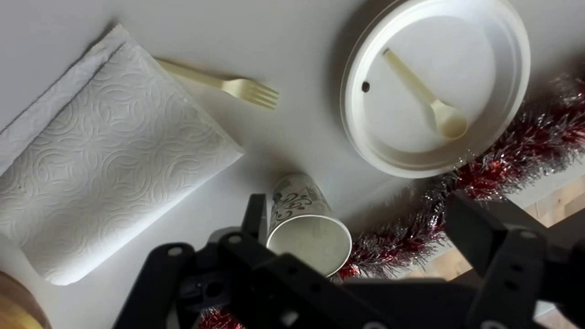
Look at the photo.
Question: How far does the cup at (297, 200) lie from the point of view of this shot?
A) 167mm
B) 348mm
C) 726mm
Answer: B

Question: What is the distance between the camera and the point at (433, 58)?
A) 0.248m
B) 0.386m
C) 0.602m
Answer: B

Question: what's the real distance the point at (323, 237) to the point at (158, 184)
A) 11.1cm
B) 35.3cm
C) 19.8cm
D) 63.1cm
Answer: C

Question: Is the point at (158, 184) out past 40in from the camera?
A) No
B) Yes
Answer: A

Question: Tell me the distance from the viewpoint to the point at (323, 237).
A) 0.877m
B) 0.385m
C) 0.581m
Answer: B

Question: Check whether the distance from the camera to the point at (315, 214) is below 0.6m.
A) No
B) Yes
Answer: B

